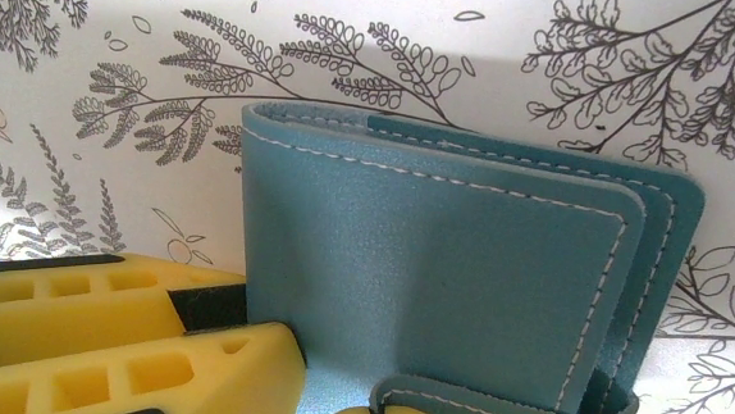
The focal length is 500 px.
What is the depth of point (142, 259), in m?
0.124
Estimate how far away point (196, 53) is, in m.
0.110
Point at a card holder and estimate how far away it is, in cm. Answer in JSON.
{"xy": [473, 280], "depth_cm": 8.1}
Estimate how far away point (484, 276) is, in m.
0.080
